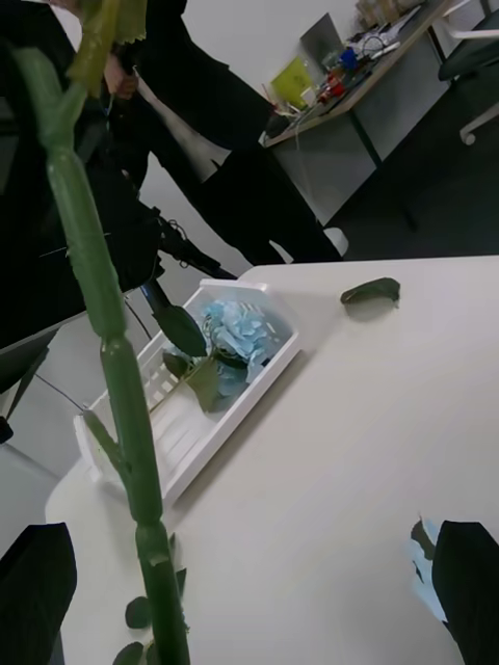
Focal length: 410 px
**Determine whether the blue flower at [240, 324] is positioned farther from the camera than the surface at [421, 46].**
No.

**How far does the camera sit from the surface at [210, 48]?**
That's 210 centimetres.

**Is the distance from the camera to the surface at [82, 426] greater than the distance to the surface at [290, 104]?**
No.

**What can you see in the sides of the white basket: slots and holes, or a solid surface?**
Slots and holes

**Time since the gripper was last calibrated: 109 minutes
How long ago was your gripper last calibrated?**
109 minutes ago

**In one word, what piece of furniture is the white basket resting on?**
Table

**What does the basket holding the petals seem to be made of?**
White plastic

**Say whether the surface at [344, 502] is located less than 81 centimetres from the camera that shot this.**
Yes.

